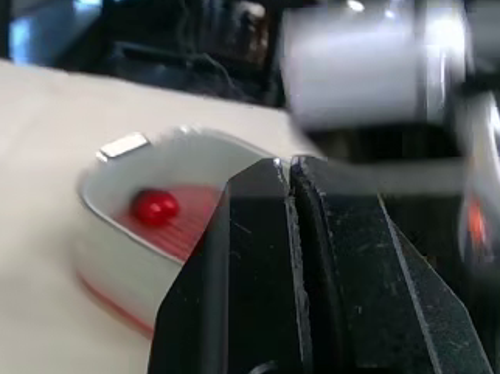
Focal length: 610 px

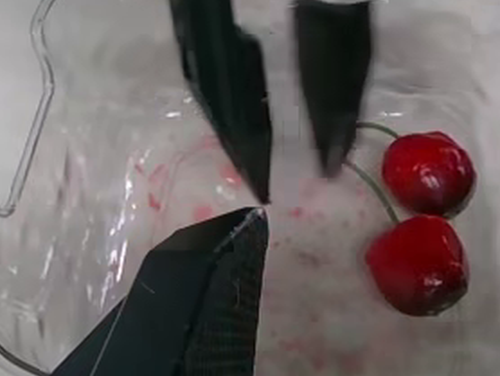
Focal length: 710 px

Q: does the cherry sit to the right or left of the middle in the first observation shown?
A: left
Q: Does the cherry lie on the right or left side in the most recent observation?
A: right
